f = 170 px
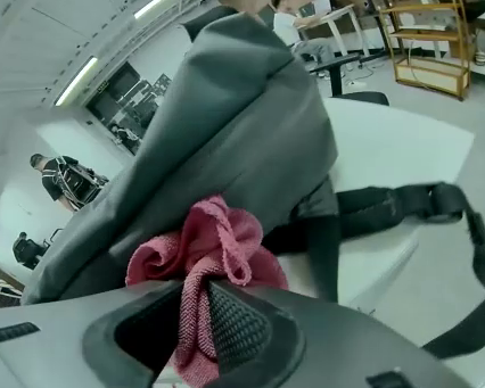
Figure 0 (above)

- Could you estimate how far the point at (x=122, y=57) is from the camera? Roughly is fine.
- ~10 ft.
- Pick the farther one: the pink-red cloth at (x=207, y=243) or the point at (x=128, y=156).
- The point at (x=128, y=156).
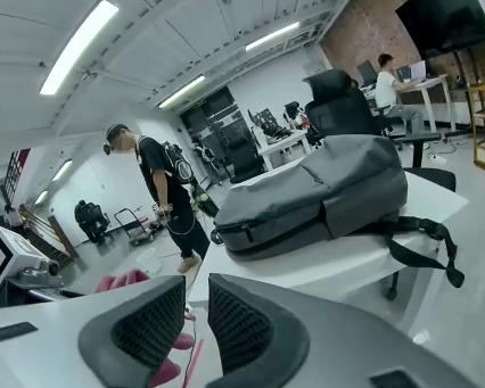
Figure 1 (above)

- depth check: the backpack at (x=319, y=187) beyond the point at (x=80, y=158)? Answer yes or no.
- No.
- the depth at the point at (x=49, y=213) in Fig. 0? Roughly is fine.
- ~7 ft.
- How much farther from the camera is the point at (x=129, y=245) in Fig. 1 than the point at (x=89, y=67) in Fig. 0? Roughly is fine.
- 4 ft.
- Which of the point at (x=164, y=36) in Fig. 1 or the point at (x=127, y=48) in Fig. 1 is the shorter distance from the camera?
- The point at (x=127, y=48) in Fig. 1.
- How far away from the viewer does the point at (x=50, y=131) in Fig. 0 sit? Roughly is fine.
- ~6 ft.
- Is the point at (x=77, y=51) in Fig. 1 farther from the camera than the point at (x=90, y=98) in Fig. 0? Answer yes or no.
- No.
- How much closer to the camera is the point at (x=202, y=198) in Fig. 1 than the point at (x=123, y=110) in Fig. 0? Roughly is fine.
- 8 ft.
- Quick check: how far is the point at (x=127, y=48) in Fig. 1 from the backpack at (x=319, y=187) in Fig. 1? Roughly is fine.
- ~9 ft.
